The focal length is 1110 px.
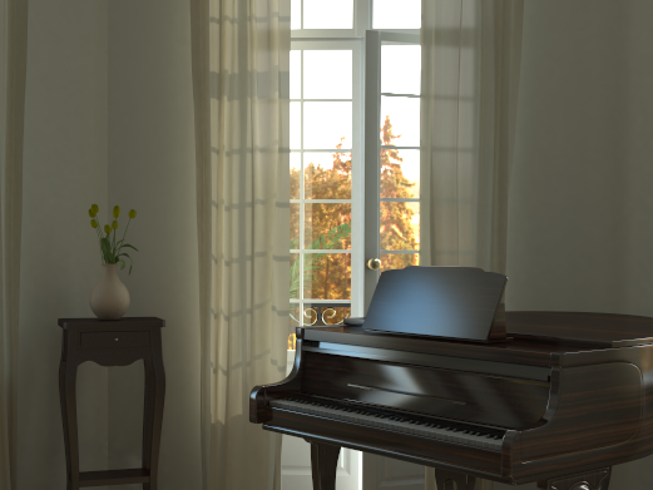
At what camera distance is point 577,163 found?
5978 mm

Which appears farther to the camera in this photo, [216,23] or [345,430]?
[216,23]

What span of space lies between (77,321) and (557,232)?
259 centimetres

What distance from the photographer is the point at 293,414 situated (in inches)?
182

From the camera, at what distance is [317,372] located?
483 centimetres

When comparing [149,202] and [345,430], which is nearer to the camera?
[345,430]

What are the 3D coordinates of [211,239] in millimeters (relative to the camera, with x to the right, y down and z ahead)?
(-625, -26, 6066)

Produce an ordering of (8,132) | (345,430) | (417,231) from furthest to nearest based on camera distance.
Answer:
(417,231) → (8,132) → (345,430)

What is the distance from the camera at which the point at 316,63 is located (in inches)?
254

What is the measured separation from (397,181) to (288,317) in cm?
98

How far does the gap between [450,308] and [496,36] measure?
6.77ft

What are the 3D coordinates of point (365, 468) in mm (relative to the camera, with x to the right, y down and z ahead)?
(214, 1228, 6085)

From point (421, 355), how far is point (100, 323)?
2.04 m

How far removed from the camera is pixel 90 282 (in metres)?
6.19

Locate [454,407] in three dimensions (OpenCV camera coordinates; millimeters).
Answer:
(483, 615, 4169)

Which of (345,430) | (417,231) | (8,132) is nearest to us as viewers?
(345,430)

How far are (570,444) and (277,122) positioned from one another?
9.33 ft

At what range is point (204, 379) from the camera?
239 inches

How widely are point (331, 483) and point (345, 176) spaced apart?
81.0 inches

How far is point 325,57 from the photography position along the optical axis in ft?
21.1

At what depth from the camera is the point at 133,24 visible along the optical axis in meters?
6.24

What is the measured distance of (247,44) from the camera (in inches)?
236
